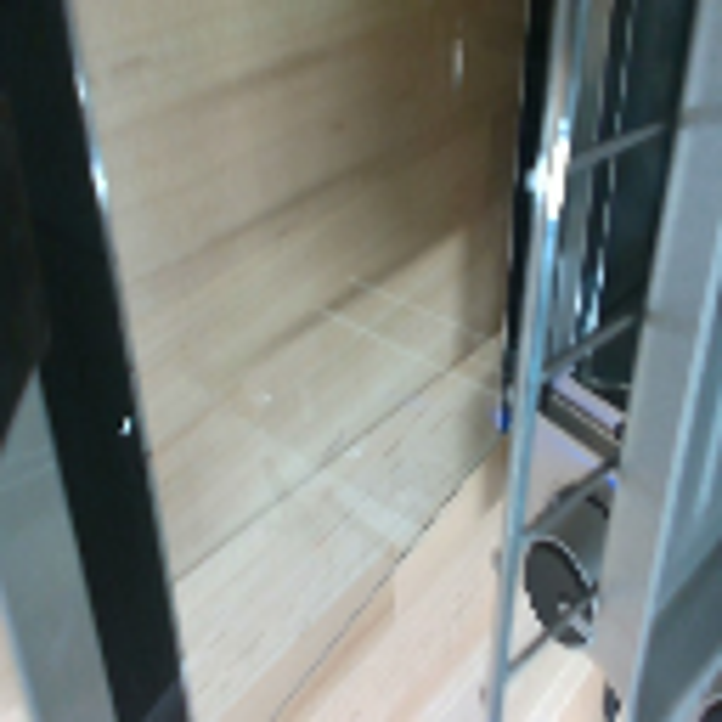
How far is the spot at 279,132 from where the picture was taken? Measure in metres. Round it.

0.18 m.

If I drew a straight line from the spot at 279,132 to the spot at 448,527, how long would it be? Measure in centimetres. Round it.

16 cm.

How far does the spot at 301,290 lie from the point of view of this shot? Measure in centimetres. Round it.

20 cm.

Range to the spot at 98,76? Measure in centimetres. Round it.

14 cm.

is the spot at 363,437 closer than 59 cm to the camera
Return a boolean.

True

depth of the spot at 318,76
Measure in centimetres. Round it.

19 cm.

